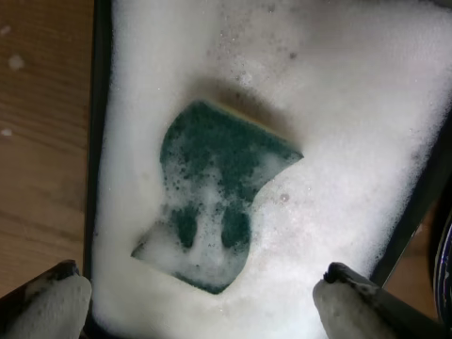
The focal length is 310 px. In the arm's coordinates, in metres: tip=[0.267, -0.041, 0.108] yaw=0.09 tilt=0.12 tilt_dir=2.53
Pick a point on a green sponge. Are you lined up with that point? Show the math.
Green sponge: pixel (218, 192)
Spot straight below the gripper: (215, 164)
Offset right in the picture ≈ 0.002 m
Offset up in the picture ≈ -0.019 m
Picture right, in the arm's axes = (cos(yaw), sin(yaw)) = (cos(0.09), sin(0.09)) = (0.996, 0.090)
Picture up, in the arm's axes = (-sin(yaw), cos(yaw)) = (-0.090, 0.996)
Move = offset right · picture right + offset up · picture up = 0.002 · (0.996, 0.090) + (-0.019) · (-0.090, 0.996) = (0.004, -0.019) m
Goal = tip + move = (0.267, -0.041) + (0.004, -0.019) = (0.271, -0.060) m
Length of the move = √(0.004² + (-0.019)²) = 0.019 m
Lined up (within 0.02 m)? 0.019 < 0.02, so yes
